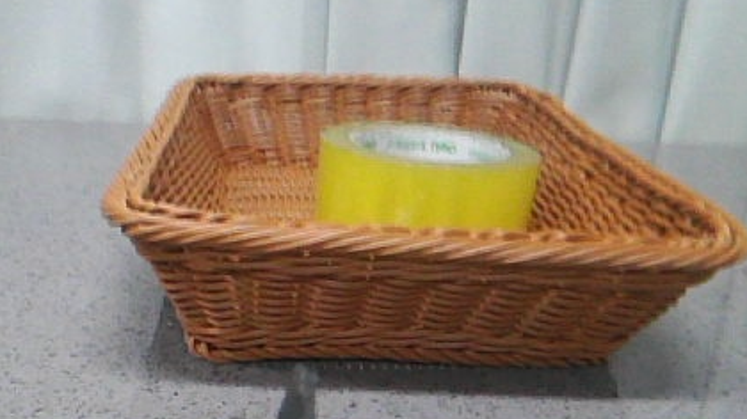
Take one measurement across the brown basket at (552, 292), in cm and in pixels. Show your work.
Actual span ~ 23.6 cm
Opposite edges: (107, 214), (742, 225)
Apparent span = sqrt((742 - 107)**2 + (225 - 214)**2) = 635 px
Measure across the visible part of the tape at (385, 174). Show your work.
Actual span ~ 10.4 cm
Opposite edges: (318, 170), (535, 181)
Apparent span = sqrt((535 - 318)**2 + (181 - 170)**2) = 217 px
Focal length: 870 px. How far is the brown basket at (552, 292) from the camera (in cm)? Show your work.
Distance from the camera = focal length * actual span / apparent span = 870 * 23.6 / 635 = 32.3 cm
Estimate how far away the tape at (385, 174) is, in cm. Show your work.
Distance from the camera = focal length * actual span / apparent span = 870 * 10.4 / 217 = 41.7 cm
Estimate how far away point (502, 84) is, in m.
0.601
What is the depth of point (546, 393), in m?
0.341
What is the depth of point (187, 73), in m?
0.757
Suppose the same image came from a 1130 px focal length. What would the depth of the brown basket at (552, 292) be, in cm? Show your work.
Distance from the camera = focal length * actual span / apparent span = 1130 * 23.6 / 635 = 42.0 cm
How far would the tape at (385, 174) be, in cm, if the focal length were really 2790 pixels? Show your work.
Distance from the camera = focal length * actual span / apparent span = 2790 * 10.4 / 217 = 133.7 cm
